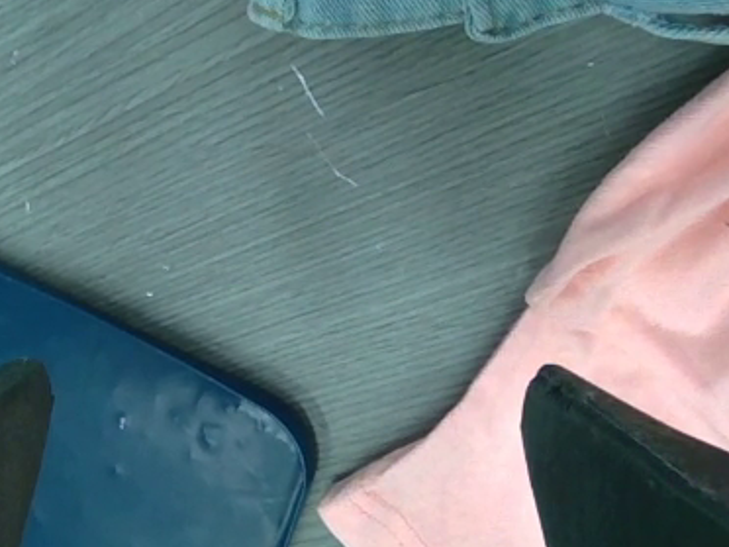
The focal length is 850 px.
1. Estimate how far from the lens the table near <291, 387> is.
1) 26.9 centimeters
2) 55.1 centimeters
1)
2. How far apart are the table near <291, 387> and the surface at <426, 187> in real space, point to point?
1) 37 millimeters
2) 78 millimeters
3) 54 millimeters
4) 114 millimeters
2)
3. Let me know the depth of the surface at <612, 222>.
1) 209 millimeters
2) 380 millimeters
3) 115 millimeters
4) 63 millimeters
1)
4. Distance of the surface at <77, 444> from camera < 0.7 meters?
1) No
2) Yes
2)
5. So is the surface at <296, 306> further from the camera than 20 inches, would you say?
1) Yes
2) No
2)
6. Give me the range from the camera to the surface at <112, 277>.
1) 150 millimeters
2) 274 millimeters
2)
